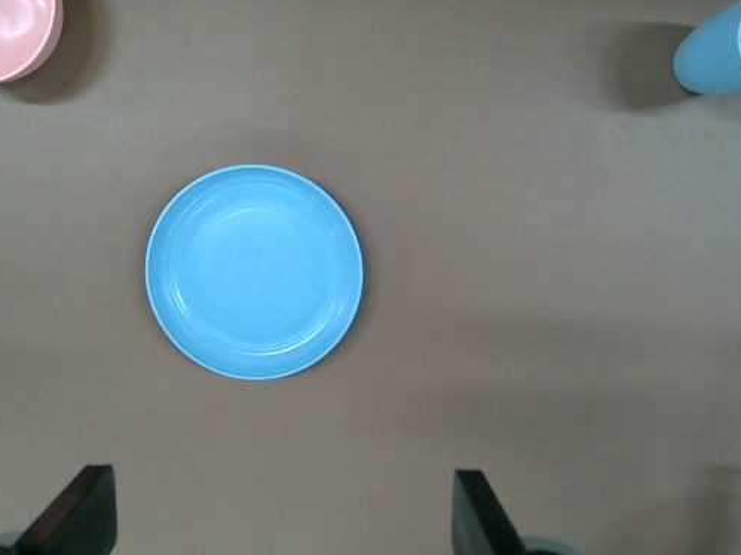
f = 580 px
Question: Approach-axis distance from fingertips to the blue plate at (253, 255), please.
[a] 23.1 cm
[b] 14.0 cm
[c] 8.5 cm
[d] 38.2 cm
Answer: d

Question: Is the gripper to the left of the blue plate at (253, 255) in the image?
[a] Yes
[b] No
Answer: b

Question: In the tool frame, what's the up-or-down component of the offset to the blue plate at (253, 255) from the tool axis?
[a] down by 3.3 cm
[b] up by 3.3 cm
Answer: b

